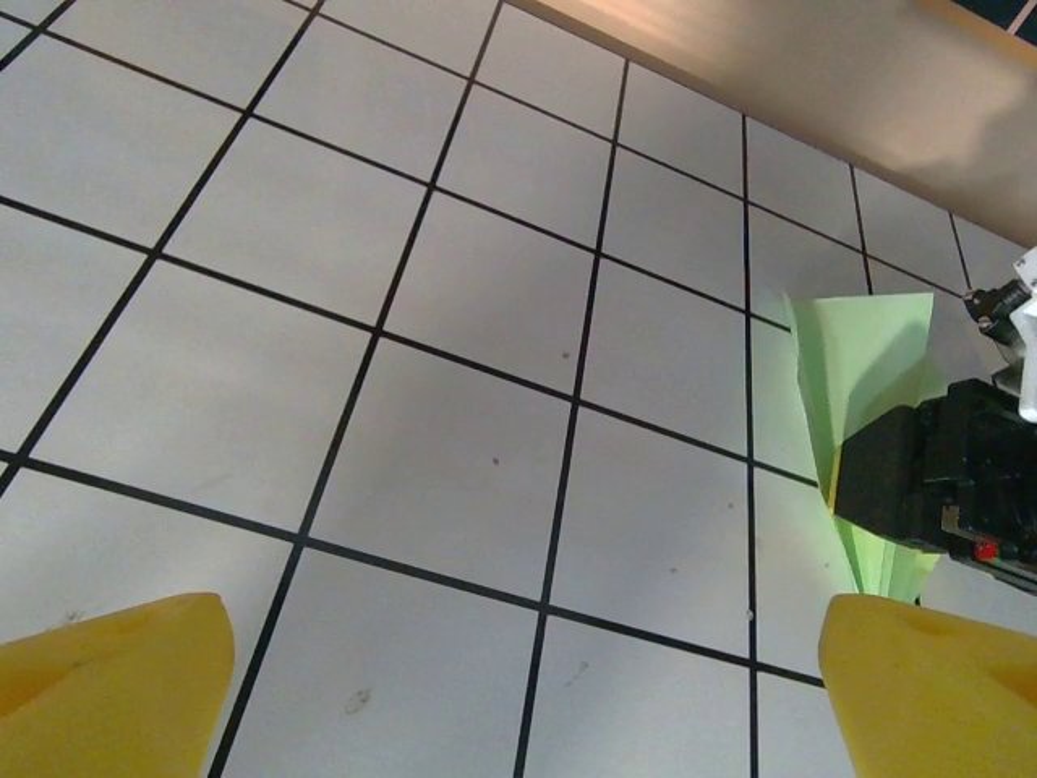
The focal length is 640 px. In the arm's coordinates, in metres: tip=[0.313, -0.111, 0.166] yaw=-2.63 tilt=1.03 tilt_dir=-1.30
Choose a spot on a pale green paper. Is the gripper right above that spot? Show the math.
Pale green paper: at (866, 365)
Going straight down, the gripper lands at: (359, 704)
Error right in the picture ~ 0.234 m
Error up in the picture ~ 0.162 m
Picture right, in the arm's axes = (cos(yaw), sin(yaw)) = (cos(-2.63), sin(-2.63)) = (-0.872, -0.490)
Picture up, in the arm's axes = (-sin(yaw), cos(yaw)) = (0.490, -0.872)
Move = error right * picture right + error up * picture up = 0.234 * (-0.872, -0.490) + 0.162 * (0.490, -0.872) = (-0.125, -0.256) m
Goal = tip + move = (0.313, -0.111) + (-0.125, -0.256) = (0.188, -0.367) m
Length of the move = sqrt((-0.125)**2 + (-0.256)**2) = 0.285 m
Lined up (within 0.02 m)? 0.285 >= 0.02, so no
